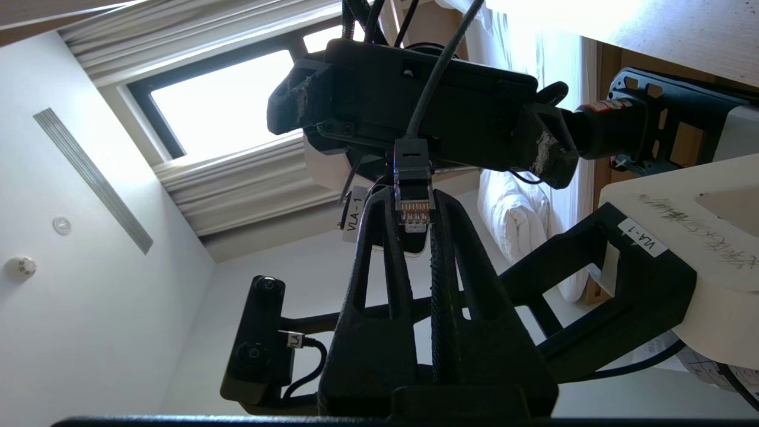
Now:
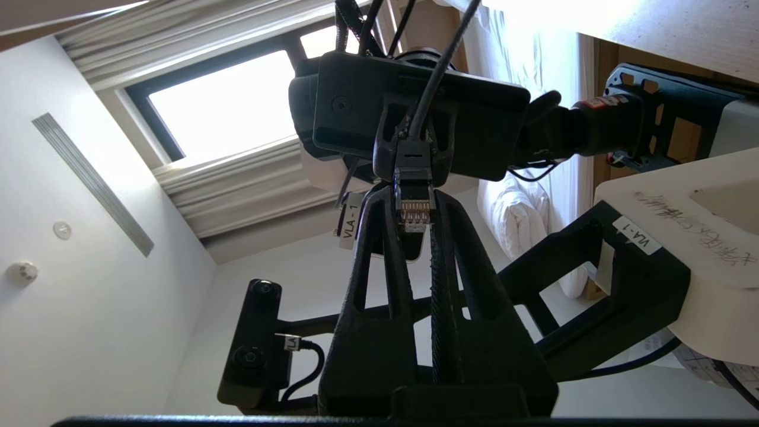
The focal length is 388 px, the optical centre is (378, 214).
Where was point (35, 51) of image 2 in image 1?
[37, 46]
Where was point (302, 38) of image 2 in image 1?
[305, 38]
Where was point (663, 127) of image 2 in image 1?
[666, 131]
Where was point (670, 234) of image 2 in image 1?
[676, 237]
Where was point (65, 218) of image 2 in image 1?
[65, 214]
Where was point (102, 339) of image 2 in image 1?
[100, 335]
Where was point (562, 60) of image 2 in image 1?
[565, 64]
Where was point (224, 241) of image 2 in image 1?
[223, 240]
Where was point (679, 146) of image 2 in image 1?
[681, 150]
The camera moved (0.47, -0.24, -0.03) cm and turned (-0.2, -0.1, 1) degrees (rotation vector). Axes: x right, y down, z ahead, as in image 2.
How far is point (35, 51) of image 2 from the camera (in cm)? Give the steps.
Same point in image 1: (37, 46)
Lens distortion: small
Corrected for the turn = (37, 46) rotated by (0.2, 0.1, -1) degrees = (35, 51)
Shift in x = 35 - 35 = 0 px, too small to triangulate
Depth by eye ≈ 190.1 cm
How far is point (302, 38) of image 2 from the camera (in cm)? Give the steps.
Same point in image 1: (305, 38)
Lens distortion: small
Corrected for the turn = (305, 38) rotated by (0.2, 0.1, -1) degrees = (303, 38)
Shift in x = 303 - 302 = 1 px, too small to triangulate
Depth by eye ≈ 237.7 cm
